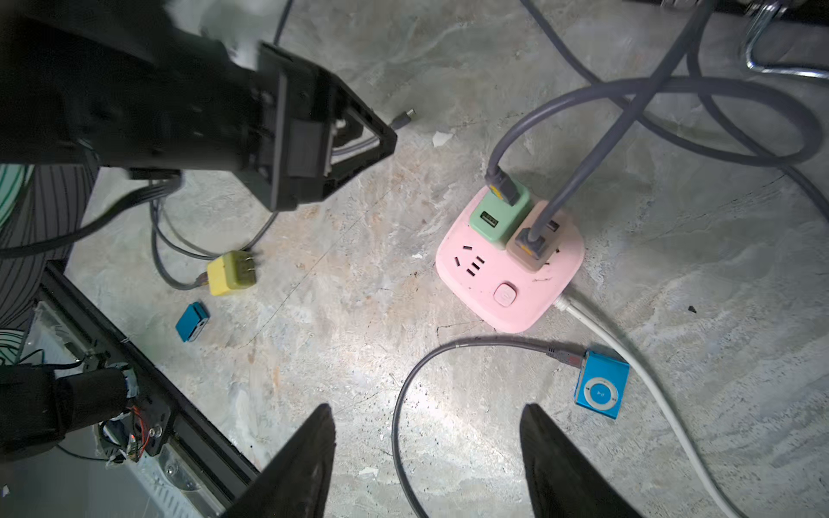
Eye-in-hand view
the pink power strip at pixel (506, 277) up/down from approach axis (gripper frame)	down by 0.03 metres
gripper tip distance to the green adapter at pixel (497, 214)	0.13 metres
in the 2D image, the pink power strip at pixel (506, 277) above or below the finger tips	above
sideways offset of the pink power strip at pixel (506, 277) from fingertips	right by 0.06 metres
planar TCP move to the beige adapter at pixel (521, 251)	right by 0.06 metres, then up by 0.01 metres
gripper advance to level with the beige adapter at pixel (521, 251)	0.10 metres
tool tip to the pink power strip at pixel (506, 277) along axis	0.14 metres
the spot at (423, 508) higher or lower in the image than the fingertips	lower
